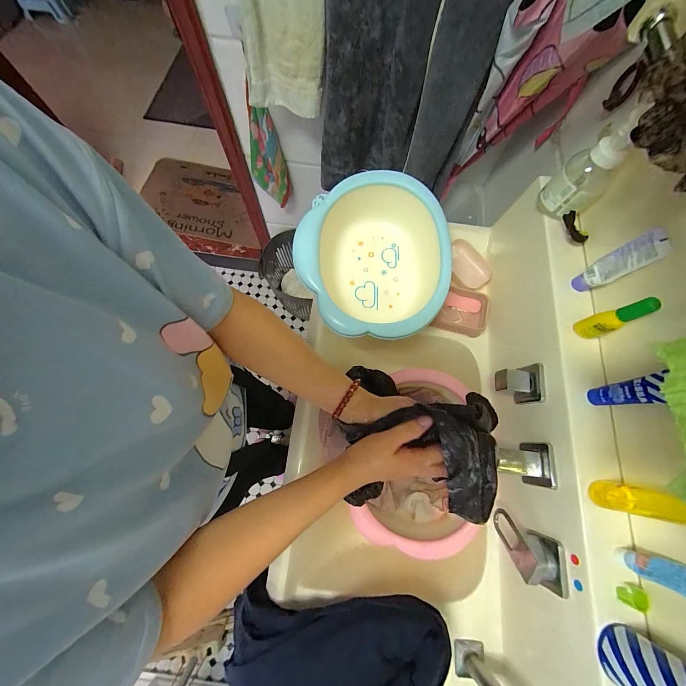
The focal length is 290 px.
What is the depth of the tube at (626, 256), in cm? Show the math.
Endpoints: (571, 287), (668, 238)
Real size ~ 14.9 cm
Size in pixels = sqrt((668 - 571)**2 + (287 - 238)**2) = 109 px
Distance = focal length * real size / size in pixels = 290 * 14.9 / 109 = 39.6 cm
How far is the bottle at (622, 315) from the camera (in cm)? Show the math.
Endpoints: (576, 334), (660, 300)
Real size ~ 12.0 cm
Size in pixels = sqrt((660 - 576)**2 + (334 - 300)**2) = 91 px
Distance = focal length * real size / size in pixels = 290 * 12.0 / 91 = 38.2 cm
